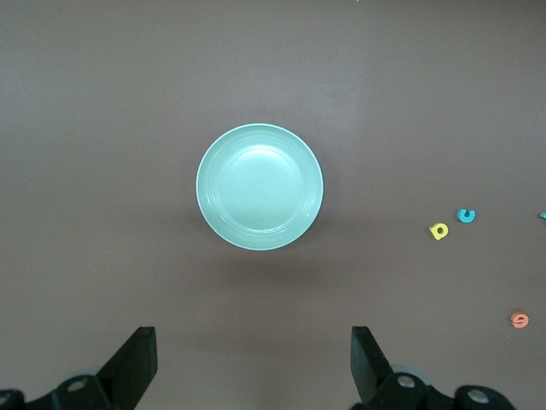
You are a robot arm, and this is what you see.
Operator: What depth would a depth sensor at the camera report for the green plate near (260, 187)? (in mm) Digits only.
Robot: 533
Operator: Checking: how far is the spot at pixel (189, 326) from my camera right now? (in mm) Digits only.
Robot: 582
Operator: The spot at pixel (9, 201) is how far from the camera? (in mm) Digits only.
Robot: 549
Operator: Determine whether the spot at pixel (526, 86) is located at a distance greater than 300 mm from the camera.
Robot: yes
